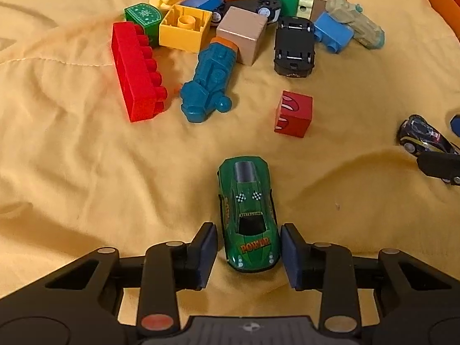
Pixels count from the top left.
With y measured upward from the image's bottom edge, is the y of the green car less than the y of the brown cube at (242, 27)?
yes
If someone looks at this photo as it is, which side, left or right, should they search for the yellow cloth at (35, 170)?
left
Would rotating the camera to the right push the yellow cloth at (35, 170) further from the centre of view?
yes
